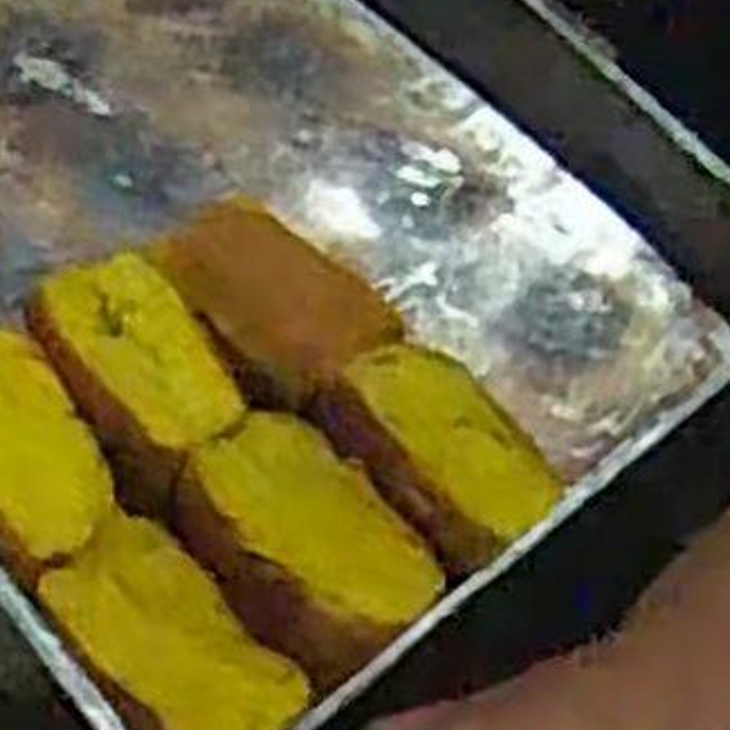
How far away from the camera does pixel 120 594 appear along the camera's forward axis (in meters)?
0.71

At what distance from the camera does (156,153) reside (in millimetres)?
863

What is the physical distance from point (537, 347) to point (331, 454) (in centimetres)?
12.7

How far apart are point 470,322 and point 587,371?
0.06 metres

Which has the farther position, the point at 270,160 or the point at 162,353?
the point at 270,160

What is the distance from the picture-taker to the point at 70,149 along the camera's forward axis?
861 millimetres

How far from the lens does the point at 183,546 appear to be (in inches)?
28.53

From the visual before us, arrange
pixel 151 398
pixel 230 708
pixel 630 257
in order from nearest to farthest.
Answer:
pixel 230 708, pixel 151 398, pixel 630 257

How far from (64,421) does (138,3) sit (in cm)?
27.9

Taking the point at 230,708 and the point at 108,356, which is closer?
the point at 230,708

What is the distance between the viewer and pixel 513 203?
86.0 centimetres

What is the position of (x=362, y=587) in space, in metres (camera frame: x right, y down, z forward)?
(-0.002, 0.095, 0.721)

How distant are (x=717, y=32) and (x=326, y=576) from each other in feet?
0.98

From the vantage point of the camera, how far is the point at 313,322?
786mm

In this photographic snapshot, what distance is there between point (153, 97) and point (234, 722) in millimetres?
358

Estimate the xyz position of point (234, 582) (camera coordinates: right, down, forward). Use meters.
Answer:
(-0.057, 0.094, 0.719)

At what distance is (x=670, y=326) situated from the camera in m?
0.82

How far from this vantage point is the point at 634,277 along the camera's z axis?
83.3 cm

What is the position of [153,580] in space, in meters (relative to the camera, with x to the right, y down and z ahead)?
(-0.092, 0.093, 0.713)

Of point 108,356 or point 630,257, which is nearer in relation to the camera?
point 108,356

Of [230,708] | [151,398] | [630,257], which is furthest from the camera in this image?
[630,257]

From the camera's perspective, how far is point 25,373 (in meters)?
0.76

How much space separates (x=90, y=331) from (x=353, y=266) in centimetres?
14.3
